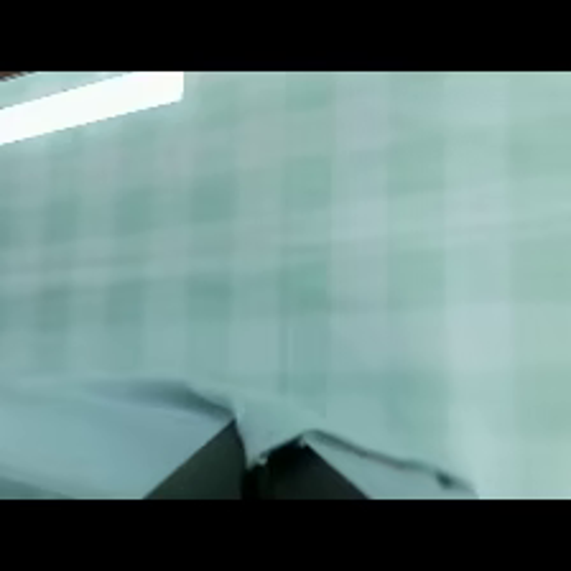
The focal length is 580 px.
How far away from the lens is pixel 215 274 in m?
0.47

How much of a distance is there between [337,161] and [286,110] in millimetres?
63

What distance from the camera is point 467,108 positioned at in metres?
0.40

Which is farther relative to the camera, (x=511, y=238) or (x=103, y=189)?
(x=103, y=189)

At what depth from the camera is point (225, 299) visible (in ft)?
1.51

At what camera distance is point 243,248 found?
46.0 cm

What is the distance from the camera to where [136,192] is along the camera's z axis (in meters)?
0.51

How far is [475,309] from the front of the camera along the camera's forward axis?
382 millimetres

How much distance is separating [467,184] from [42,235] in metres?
0.38

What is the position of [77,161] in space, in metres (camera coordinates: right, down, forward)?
(-0.158, -0.144, 0.542)

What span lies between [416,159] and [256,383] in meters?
0.20

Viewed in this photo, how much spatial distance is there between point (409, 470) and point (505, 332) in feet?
0.36

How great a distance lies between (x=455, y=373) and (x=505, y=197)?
0.395 ft

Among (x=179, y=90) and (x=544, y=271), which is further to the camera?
(x=179, y=90)

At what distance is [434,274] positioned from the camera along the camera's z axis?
0.40 metres

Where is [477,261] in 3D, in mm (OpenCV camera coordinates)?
(152, -37, 386)

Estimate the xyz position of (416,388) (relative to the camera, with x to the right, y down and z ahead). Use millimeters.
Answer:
(112, 48, 389)

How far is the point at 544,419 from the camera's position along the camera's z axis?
355 millimetres

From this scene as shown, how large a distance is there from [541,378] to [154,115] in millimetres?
372

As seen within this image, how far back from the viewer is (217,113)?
0.49m
